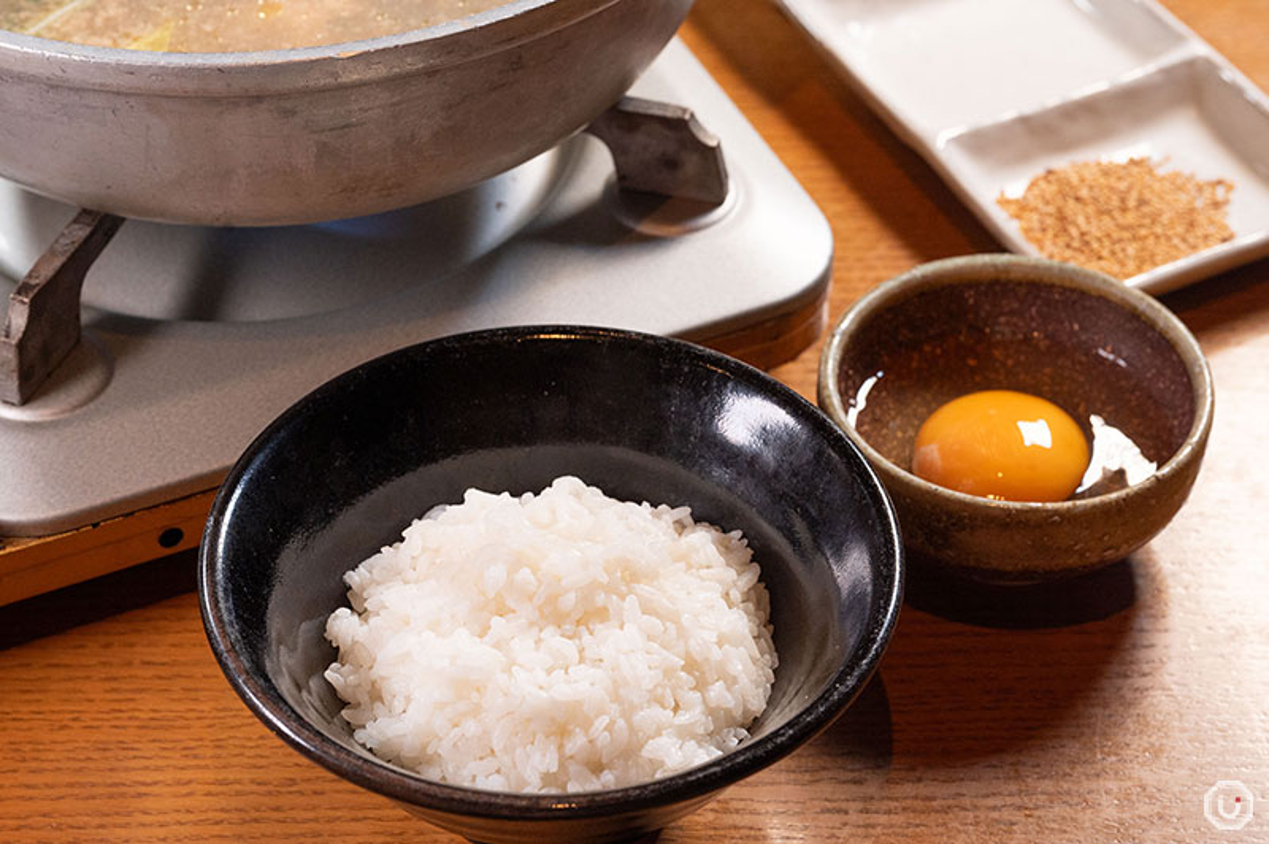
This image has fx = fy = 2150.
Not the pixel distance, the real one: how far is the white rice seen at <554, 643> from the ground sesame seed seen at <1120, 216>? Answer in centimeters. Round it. Approximately 25 cm
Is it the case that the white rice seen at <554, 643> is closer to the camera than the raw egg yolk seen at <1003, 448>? Yep
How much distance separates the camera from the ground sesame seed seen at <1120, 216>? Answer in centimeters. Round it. Approximately 60 cm
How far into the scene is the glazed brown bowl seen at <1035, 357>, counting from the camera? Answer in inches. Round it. Approximately 22 in
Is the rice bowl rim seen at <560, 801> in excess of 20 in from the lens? Nope
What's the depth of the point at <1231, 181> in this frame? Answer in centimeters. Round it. Approximately 63 cm
